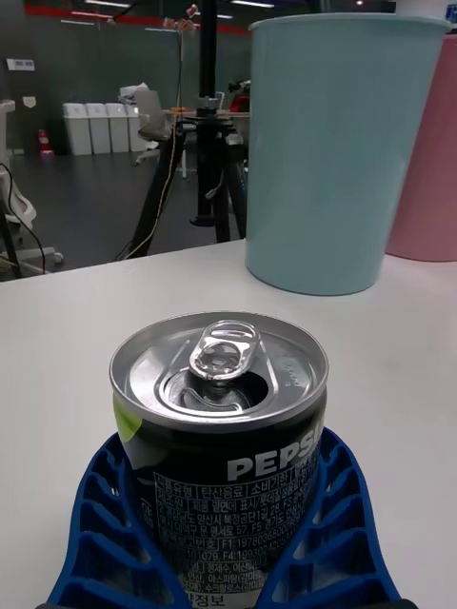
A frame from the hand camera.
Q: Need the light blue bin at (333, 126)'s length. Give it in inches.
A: 8.7
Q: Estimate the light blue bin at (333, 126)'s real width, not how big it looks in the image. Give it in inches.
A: 5.5
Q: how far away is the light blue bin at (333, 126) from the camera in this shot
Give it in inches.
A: 11.3
